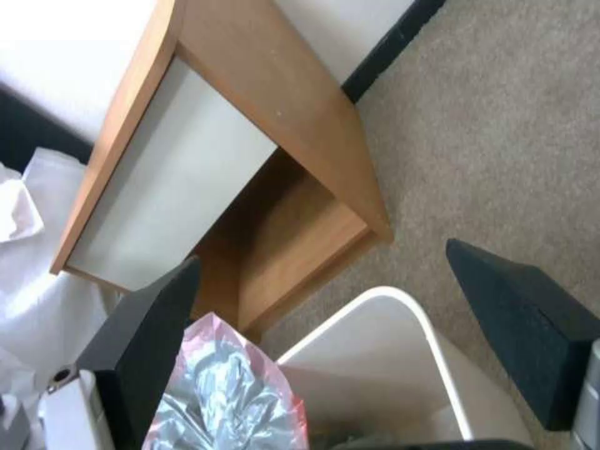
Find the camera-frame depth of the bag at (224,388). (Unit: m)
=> Approx. 0.320m.
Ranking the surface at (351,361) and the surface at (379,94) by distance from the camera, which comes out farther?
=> The surface at (379,94).
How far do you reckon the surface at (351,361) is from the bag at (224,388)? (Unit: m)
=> Approx. 0.135m.
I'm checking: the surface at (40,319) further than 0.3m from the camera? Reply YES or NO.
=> YES.
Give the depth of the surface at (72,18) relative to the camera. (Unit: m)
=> Approx. 0.584m.
